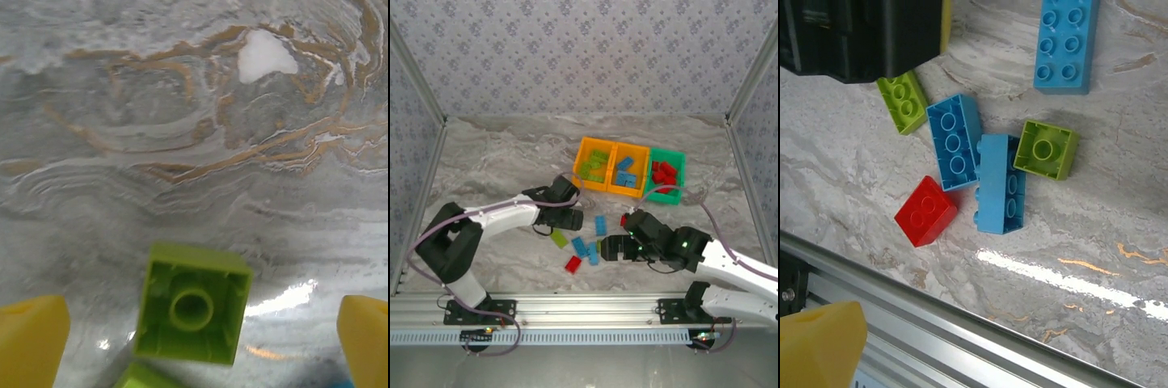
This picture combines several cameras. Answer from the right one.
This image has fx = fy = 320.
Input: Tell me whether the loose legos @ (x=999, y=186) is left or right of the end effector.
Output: Left.
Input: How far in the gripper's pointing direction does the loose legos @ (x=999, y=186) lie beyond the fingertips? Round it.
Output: Roughly 11 centimeters.
